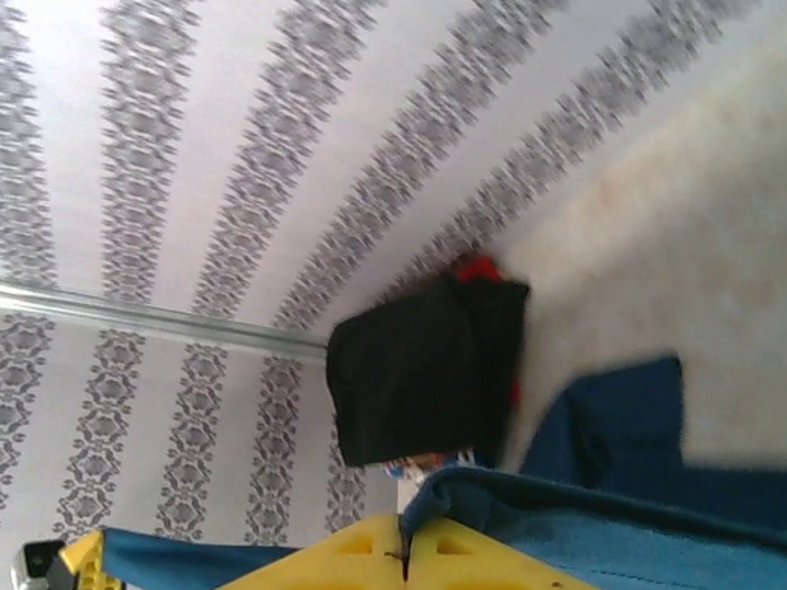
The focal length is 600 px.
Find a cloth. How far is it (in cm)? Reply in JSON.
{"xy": [423, 365], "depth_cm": 73.5}
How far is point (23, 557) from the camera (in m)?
0.57
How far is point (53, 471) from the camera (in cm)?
86.0
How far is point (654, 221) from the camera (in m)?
0.57
